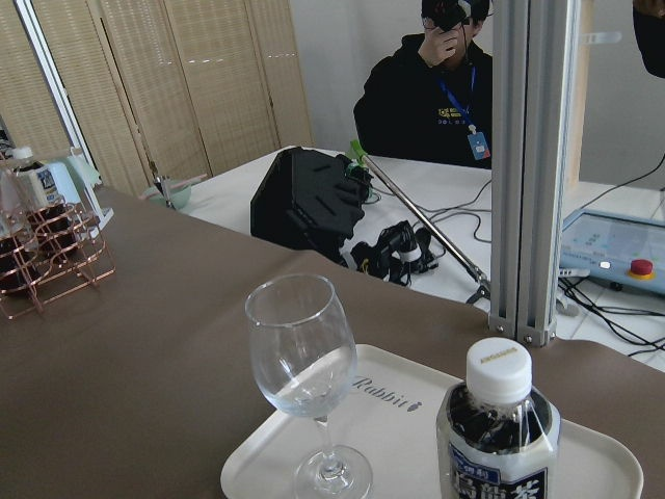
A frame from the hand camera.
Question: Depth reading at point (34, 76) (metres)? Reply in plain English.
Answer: About 1.57m.

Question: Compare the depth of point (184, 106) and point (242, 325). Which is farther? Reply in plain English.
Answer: Point (184, 106) is deeper.

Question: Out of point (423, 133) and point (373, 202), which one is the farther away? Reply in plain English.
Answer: point (423, 133)

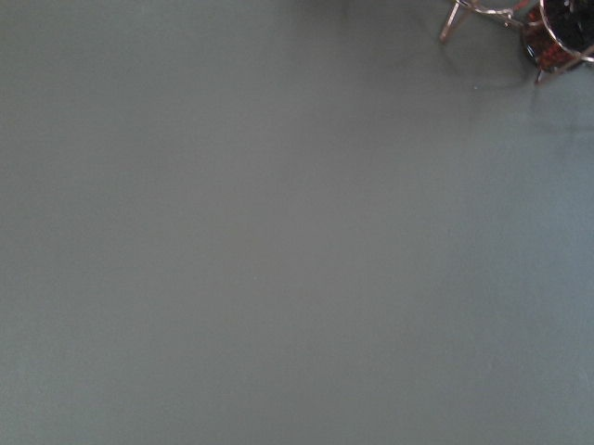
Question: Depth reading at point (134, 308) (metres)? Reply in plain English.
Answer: About 0.35m.

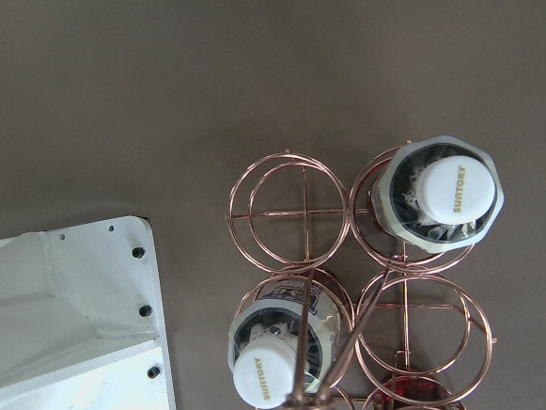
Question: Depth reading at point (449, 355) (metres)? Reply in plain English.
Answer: About 0.39m.

